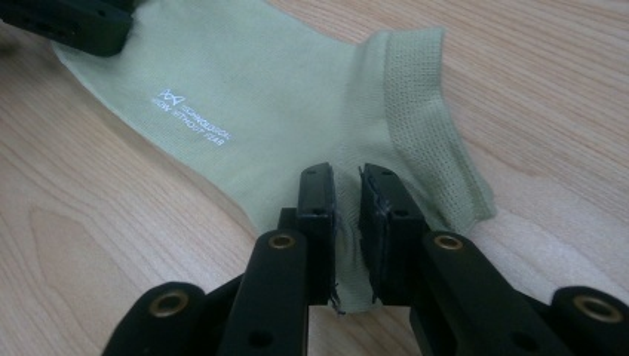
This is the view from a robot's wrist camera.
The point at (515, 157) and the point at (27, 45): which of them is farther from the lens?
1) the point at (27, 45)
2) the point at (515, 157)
1

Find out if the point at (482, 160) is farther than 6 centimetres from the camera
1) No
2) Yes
2

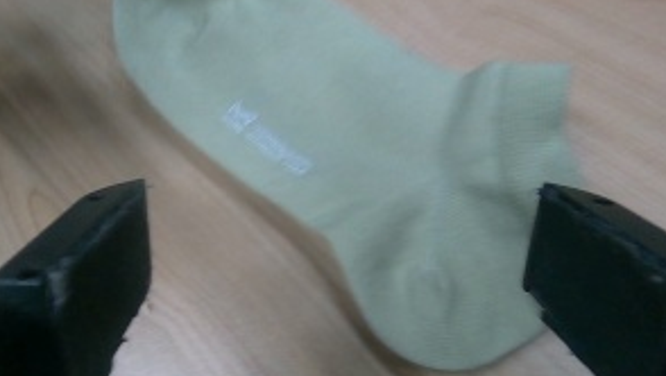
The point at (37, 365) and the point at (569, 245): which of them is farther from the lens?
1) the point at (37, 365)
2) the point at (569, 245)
2

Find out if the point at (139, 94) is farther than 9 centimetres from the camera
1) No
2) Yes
2

